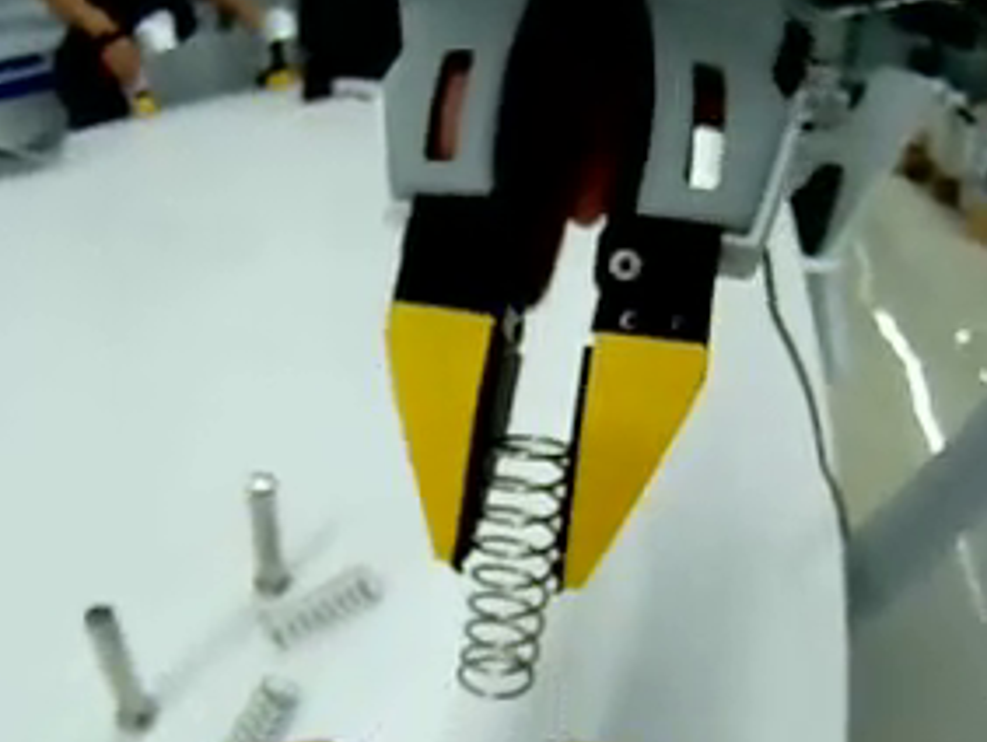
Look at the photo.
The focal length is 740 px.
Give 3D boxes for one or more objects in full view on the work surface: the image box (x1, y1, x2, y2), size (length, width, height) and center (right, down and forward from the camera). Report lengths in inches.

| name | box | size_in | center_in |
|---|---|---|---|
| metal cylinder | [84, 606, 158, 732] | [0.5, 0.4, 2.2] | [-4.9, 4.1, 8.4] |

